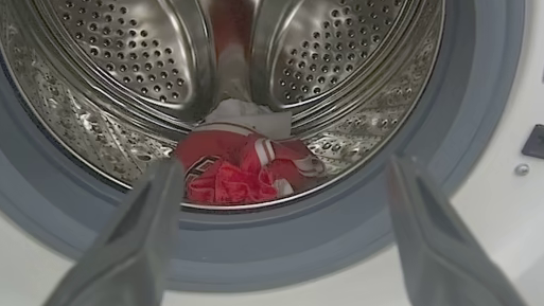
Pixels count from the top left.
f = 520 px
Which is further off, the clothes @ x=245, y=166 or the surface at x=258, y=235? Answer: clothes @ x=245, y=166
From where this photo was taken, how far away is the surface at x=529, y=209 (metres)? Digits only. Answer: 0.35
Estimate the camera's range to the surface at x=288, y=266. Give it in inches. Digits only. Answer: 15
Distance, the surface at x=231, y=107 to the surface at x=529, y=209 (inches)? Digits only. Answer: 17
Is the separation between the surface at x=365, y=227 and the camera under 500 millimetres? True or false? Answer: True.
